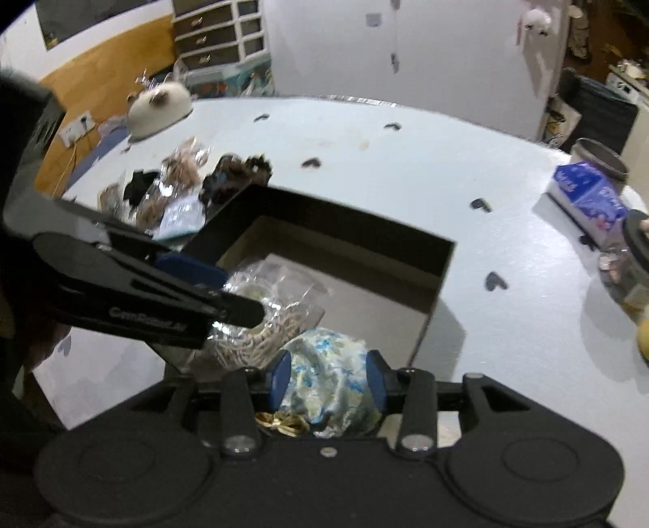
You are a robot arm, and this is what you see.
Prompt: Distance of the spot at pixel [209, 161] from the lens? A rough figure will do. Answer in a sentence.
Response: Looking through the camera, the spot at pixel [209, 161] is about 45 centimeters away.

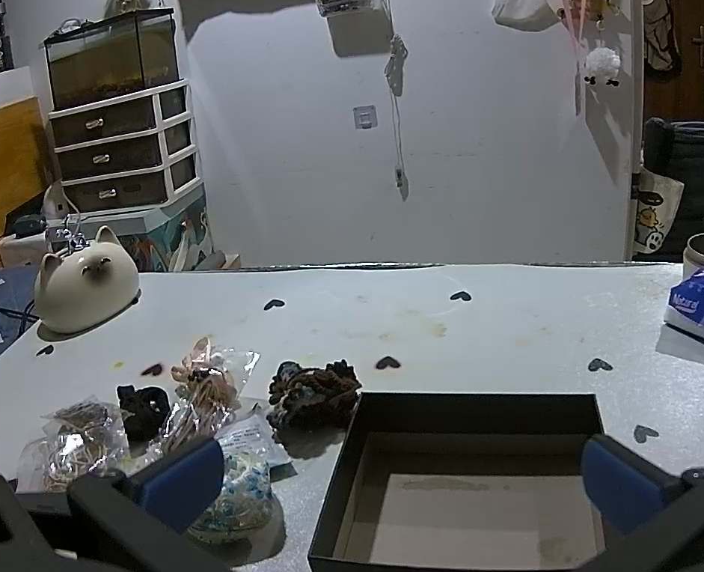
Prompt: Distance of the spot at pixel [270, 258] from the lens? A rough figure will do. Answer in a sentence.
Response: Looking through the camera, the spot at pixel [270, 258] is about 159 centimeters away.

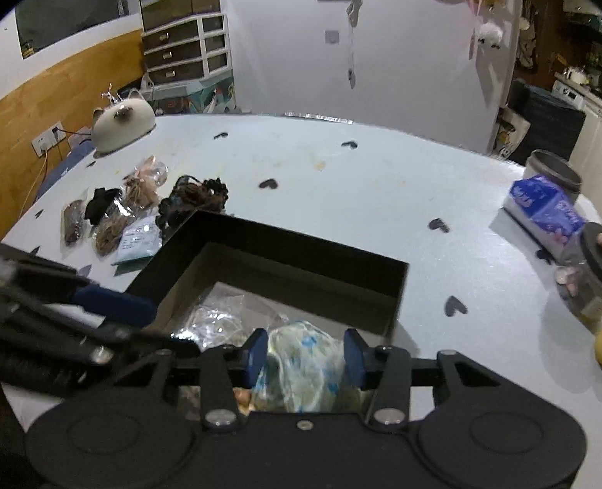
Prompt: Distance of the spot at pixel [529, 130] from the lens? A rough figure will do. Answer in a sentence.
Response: Looking through the camera, the spot at pixel [529, 130] is about 82 centimeters away.

